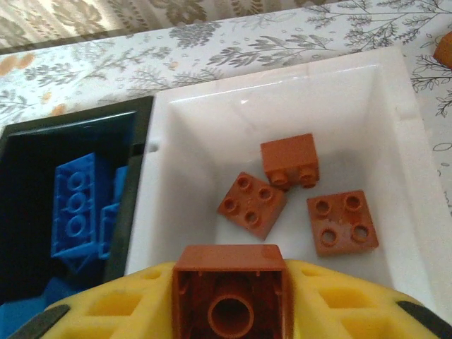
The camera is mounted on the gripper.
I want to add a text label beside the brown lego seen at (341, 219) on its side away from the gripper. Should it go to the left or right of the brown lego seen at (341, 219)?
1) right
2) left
1
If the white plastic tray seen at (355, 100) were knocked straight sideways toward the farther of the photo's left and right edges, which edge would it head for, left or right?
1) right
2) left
2
